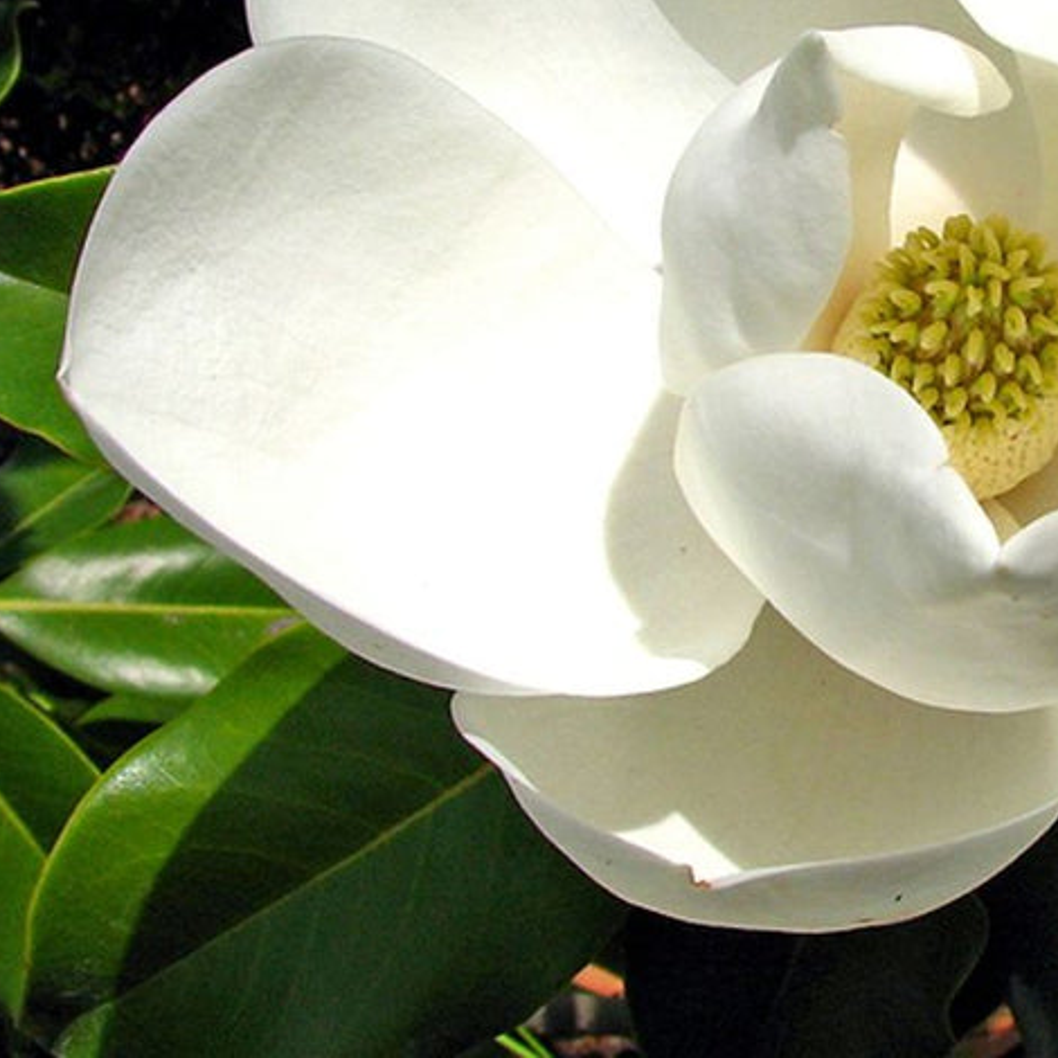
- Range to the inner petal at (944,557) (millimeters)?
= 329
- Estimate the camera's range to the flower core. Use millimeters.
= 398
